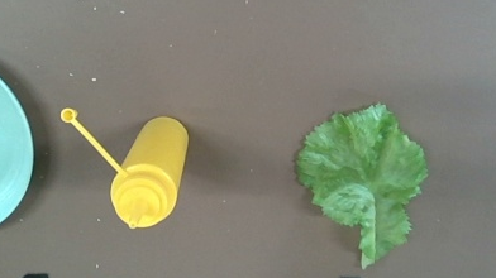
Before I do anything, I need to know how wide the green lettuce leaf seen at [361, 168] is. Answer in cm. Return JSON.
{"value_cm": 10.9}
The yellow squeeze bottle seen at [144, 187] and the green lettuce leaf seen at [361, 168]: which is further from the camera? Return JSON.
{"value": "green lettuce leaf"}
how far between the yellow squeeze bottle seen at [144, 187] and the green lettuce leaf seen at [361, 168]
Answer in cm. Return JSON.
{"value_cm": 23.6}
